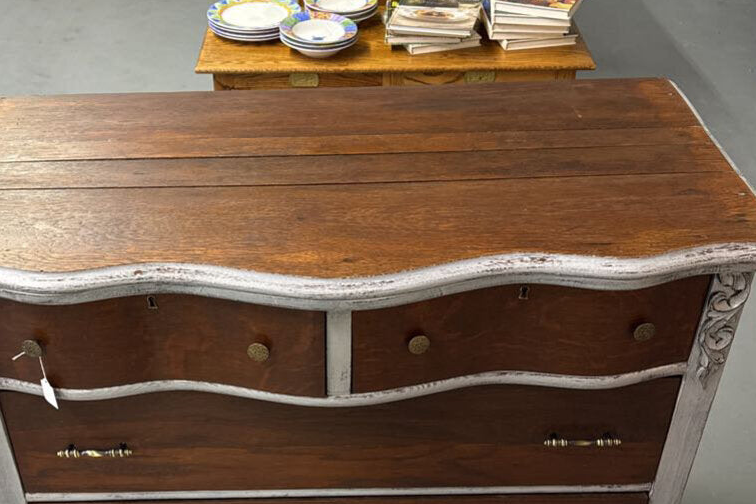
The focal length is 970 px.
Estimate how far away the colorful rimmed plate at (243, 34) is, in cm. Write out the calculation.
Opposite edges: (208, 31), (279, 35)
Actual span ≈ 21.5 cm
Span in the image = √((279 − 208)² + (35 − 31)²) = 71 px
Depth = focal length × actual span ÷ span in the image = 970 × 21.5 ÷ 71 = 293.7 cm
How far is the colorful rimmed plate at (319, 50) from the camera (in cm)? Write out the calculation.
Opposite edges: (284, 42), (354, 45)
Actual span ≈ 20.5 cm
Span in the image = √((354 − 284)² + (45 − 42)²) = 70 px
Depth = focal length × actual span ÷ span in the image = 970 × 20.5 ÷ 70 = 284.1 cm
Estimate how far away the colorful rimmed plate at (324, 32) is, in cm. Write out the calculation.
Opposite edges: (280, 28), (357, 31)
Actual span ≈ 23.3 cm
Span in the image = √((357 − 280)² + (31 − 28)²) = 77 px
Depth = focal length × actual span ÷ span in the image = 970 × 23.3 ÷ 77 = 293.5 cm
